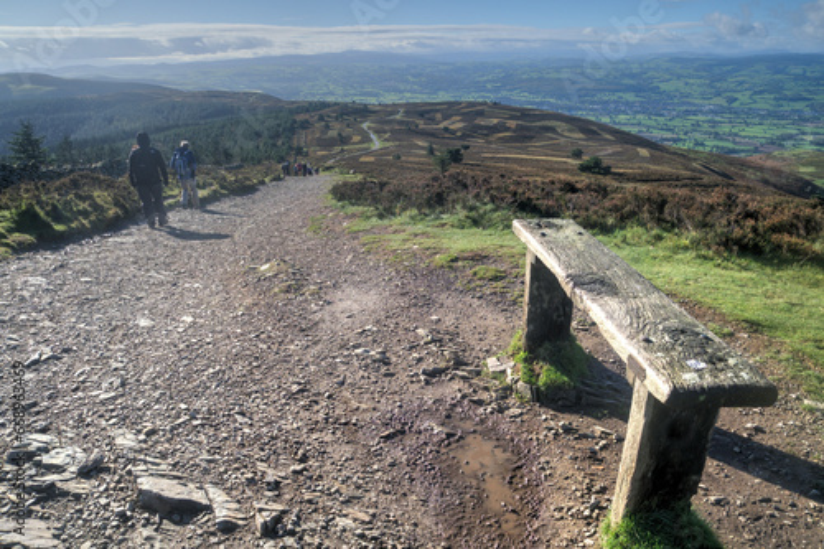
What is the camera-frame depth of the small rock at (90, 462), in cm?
401.2
